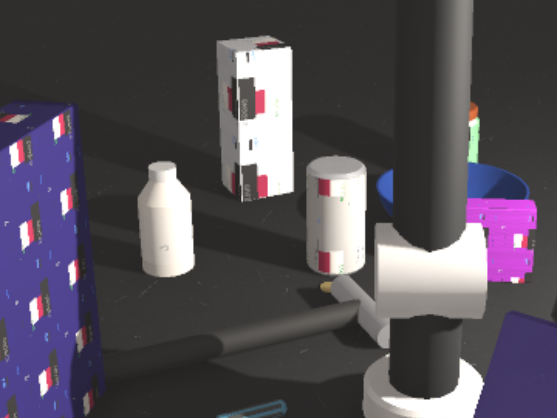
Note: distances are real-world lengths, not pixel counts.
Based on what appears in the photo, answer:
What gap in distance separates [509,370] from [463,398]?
1.298 ft

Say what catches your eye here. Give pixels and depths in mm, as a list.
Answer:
- box [506, 236]: 977 mm
- can [336, 215]: 990 mm
- screwdriver [242, 417]: 773 mm

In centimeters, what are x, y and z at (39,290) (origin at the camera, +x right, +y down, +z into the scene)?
(-17.8, 6.0, 69.9)

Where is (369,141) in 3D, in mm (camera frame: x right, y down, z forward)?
(144, -107, 1440)

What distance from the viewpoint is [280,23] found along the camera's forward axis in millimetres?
2277

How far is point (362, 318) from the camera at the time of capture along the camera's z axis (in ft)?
2.960

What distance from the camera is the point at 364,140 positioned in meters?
1.448

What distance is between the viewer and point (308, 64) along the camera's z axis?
1.900 meters

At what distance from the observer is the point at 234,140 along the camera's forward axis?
1208mm

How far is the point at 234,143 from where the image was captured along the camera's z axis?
121.0 cm

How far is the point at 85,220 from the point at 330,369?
265mm

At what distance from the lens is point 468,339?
894 millimetres

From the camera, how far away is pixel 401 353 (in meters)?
0.742

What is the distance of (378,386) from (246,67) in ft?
1.722
